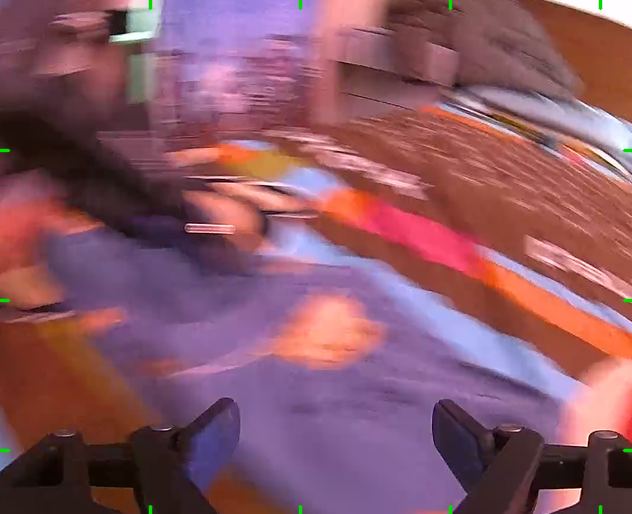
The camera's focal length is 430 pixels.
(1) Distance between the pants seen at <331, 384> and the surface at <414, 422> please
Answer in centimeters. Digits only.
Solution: 5.2
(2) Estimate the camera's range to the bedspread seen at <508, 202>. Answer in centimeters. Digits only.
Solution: 62.3
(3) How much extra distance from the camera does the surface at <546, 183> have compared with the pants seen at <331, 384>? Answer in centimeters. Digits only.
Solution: 54.6
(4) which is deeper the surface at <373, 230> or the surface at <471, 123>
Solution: surface at <471, 123>
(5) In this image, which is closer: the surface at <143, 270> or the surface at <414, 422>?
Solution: surface at <414, 422>
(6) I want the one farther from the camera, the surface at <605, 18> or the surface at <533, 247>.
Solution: surface at <605, 18>
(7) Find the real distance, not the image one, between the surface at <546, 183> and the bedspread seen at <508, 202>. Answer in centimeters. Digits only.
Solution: 24.5
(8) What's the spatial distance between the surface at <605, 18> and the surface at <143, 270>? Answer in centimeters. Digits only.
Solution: 191.5
